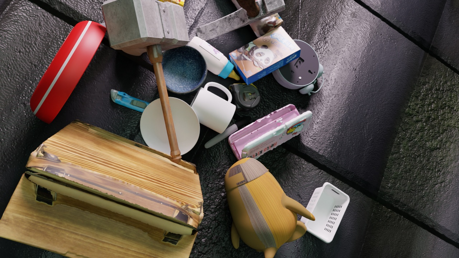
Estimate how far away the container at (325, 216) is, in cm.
81.4
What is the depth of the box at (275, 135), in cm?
78.1
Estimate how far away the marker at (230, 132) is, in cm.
79.2
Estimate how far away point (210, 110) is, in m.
0.726
